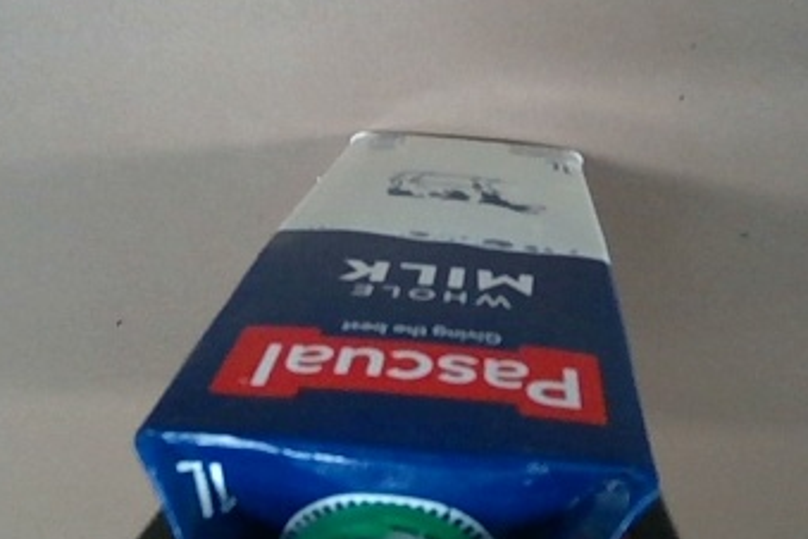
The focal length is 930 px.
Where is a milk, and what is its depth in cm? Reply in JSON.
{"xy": [420, 337], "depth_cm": 14.4}
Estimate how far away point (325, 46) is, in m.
0.293
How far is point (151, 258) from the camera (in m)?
0.314
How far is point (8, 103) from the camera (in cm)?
30.1
